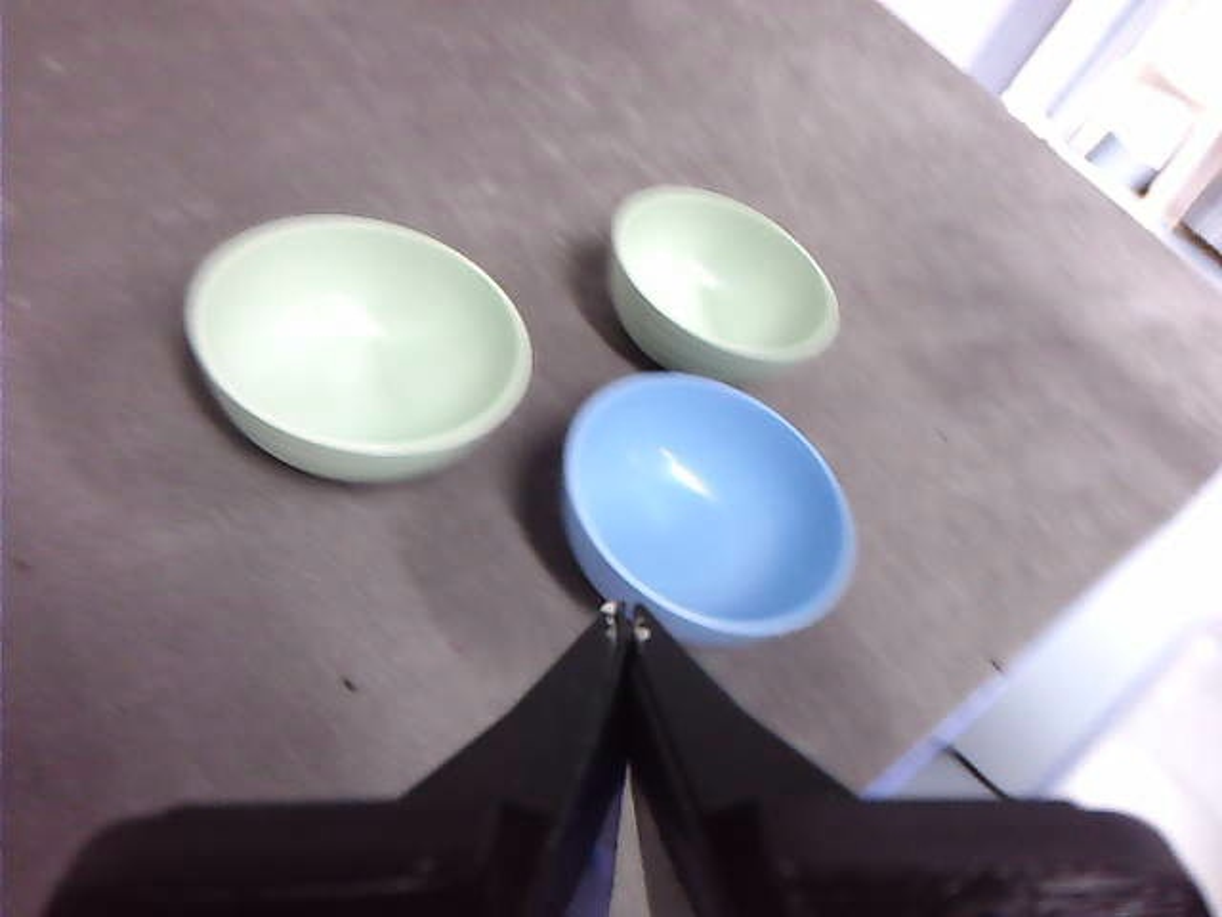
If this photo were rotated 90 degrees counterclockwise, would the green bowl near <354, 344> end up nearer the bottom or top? bottom
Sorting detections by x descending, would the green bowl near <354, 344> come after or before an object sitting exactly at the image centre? after
